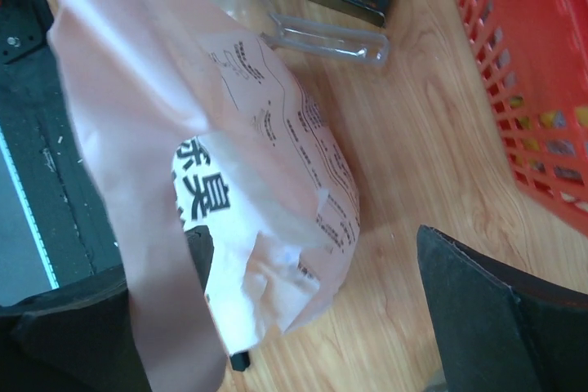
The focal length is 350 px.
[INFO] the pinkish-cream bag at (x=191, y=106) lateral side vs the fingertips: Left
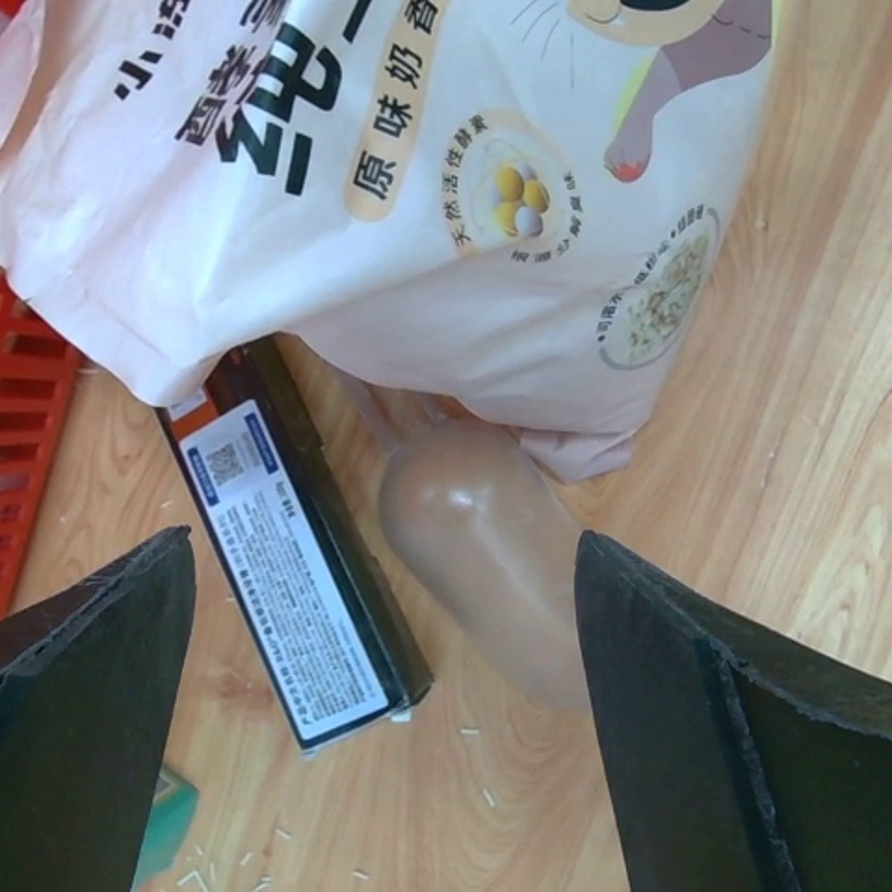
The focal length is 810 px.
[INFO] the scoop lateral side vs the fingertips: Right
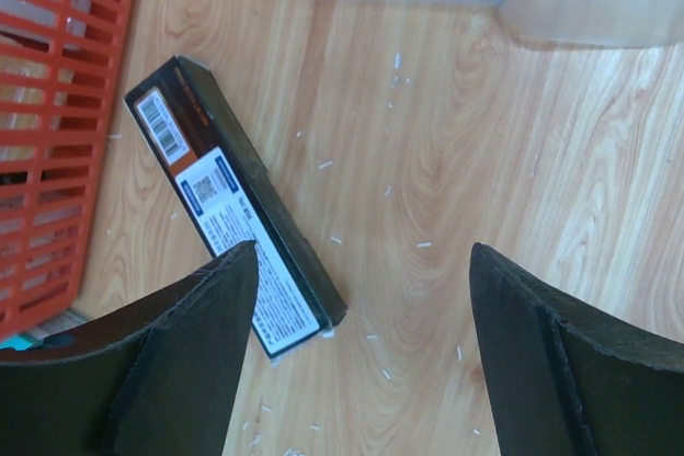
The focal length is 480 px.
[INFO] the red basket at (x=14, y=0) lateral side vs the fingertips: Left
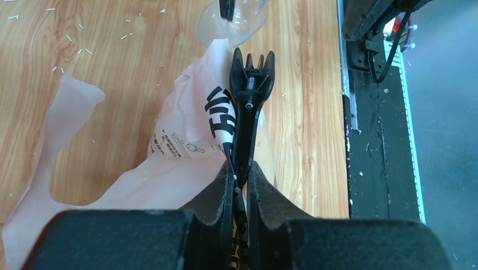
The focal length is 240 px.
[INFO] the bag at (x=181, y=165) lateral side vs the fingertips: Left
